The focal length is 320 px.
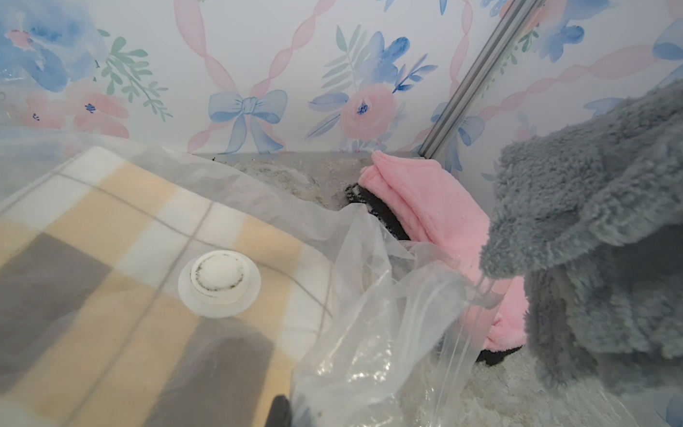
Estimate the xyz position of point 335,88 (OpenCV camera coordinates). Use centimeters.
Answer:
(-1.7, -21.8, 62.1)

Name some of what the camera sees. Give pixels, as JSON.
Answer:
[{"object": "vacuum bag", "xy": [371, 369]}]

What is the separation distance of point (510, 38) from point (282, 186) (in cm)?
54.9

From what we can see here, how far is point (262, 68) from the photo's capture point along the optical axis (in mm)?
518

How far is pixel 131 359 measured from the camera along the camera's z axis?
0.603 feet

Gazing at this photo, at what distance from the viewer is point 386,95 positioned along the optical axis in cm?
70.5

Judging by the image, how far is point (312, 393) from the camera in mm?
119

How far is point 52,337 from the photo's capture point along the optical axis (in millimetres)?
172

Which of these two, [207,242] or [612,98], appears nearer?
[207,242]

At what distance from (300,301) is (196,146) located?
0.389 m

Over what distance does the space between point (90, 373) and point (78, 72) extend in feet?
1.273

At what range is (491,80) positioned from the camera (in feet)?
2.536

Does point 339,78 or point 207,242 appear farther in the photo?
point 339,78

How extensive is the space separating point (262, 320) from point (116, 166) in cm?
20.2

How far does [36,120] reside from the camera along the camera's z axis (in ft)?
1.251

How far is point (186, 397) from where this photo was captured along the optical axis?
18.2 cm

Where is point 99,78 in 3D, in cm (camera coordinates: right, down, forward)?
(-32.7, -17.1, 39.6)

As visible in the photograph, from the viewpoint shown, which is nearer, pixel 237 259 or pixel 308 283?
pixel 237 259
